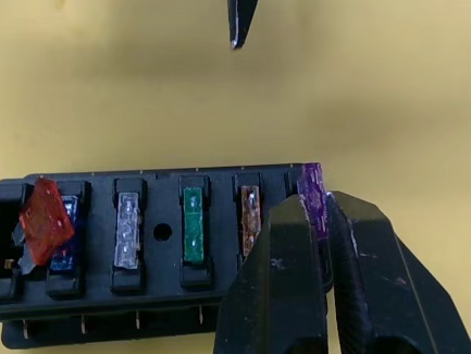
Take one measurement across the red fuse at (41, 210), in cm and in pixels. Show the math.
Real size: about 1.7 cm
Endpoints: (33, 187), (55, 251)
Size in the image = sqrt((55 - 33)^2 + (251 - 187)^2) = 68 px
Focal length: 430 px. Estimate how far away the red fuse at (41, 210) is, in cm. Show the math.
Depth = focal length * real size / size in the image = 430 * 1.7 / 68 = 10.8 cm
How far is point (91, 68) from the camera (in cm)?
15.7
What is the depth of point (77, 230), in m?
0.111
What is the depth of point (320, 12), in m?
0.179
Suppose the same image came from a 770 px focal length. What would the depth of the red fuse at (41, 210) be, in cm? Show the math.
Depth = focal length * real size / size in the image = 770 * 1.7 / 68 = 19.2 cm
